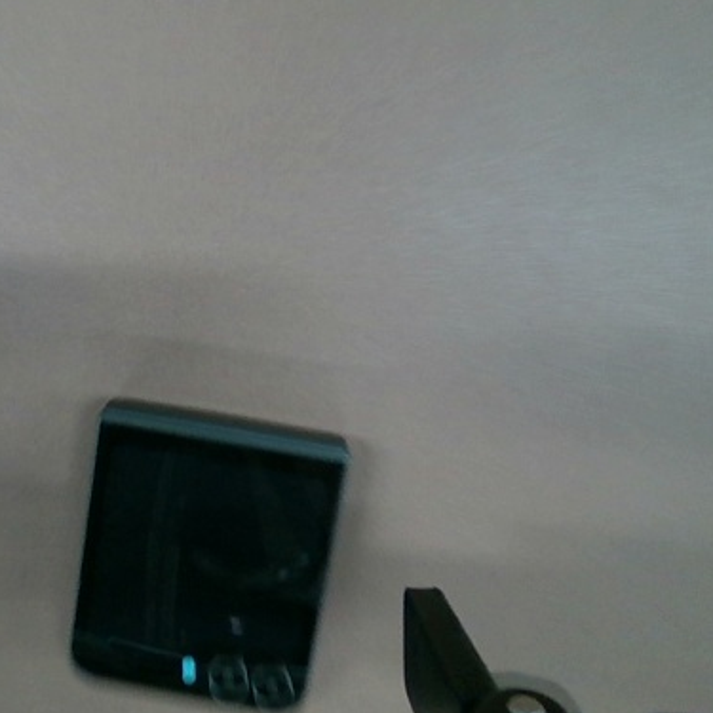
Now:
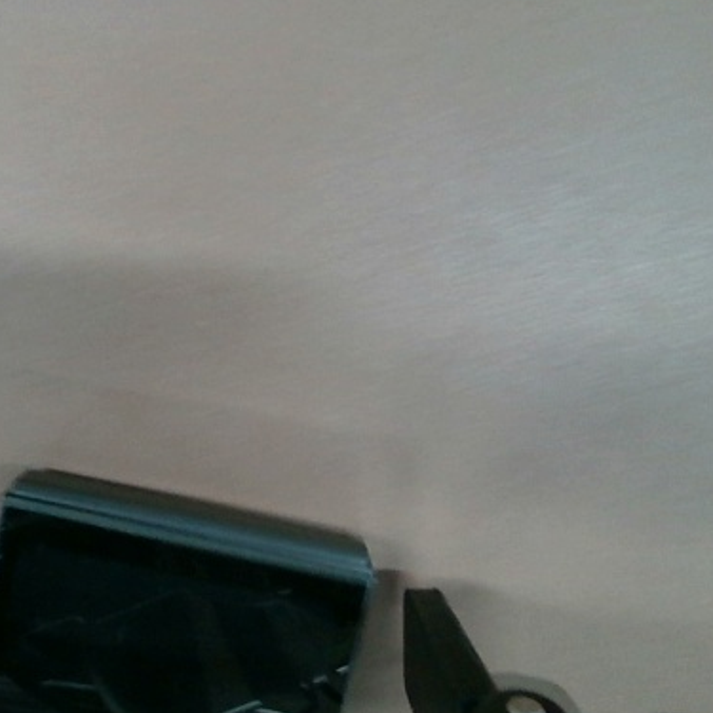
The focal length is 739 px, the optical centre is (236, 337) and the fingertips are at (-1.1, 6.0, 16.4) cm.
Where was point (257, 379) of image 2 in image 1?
[272, 332]
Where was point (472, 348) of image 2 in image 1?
[425, 305]
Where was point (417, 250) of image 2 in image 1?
[384, 238]
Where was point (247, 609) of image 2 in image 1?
[262, 483]
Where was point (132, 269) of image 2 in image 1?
[184, 259]
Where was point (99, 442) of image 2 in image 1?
[163, 378]
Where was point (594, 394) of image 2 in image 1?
[513, 335]
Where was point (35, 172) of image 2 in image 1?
[115, 193]
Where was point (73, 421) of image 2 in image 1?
[144, 363]
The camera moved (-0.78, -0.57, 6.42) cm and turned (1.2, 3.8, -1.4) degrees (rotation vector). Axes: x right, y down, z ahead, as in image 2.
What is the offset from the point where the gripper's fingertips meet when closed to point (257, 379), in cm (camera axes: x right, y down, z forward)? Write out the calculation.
In image 1: (272, 332)
Lens distortion: small
Corrected for the turn = (272, 332) rotated by (-1.2, -3.8, 1.4) degrees = (223, 348)
Parallax in x = 223 - 257 = -34 px
Pixels from centre = 223 - 236 = -13 px
Depth = (focal length * move right - pixels from centre * move ahead) / parallax = (739 * (-0.78) - (-13) * 6.42) / (-34) = (-576.42 - (-83.46)) / (-34) = -492.96 / (-34) = 14.5 cm
Right of the camera = (x - centre x) * depth / focal length = (257 - 236) * 14.5 / 739 = 0.4 cm
Down from the camera = (y - centre y) * depth / focal length = (379 - 337) * 14.5 / 739 = 0.8 cm
Offset = (right, down, depth) - fingertips = (0.4, 0.8, 14.5) - (-1.1, 6.0, 16.4) = (1.5, -5.2, -1.9) cm
Between the fingers? no
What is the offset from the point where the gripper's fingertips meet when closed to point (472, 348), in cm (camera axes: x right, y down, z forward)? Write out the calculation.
In image 1: (425, 305)
Lens distortion: small
Corrected for the turn = (425, 305) rotated by (-1.2, -3.8, 1.4) degrees = (374, 325)
Parallax in x = 374 - 472 = -98 px
Pixels from centre = 374 - 236 = 138 px
Depth = (focal length * move right - pixels from centre * move ahead) / parallax = (739 * (-0.78) - 138 * 6.42) / (-98) = (-576.42 - 885.96) / (-98) = -1462.38 / (-98) = 14.9 cm
Right of the camera = (x - centre x) * depth / focal length = (472 - 236) * 14.9 / 739 = 4.8 cm
Down from the camera = (y - centre y) * depth / focal length = (348 - 337) * 14.9 / 739 = 0.2 cm
Offset = (right, down, depth) - fingertips = (4.8, 0.2, 14.9) - (-1.1, 6.0, 16.4) = (5.9, -5.8, -1.5) cm
Between the fingers? no
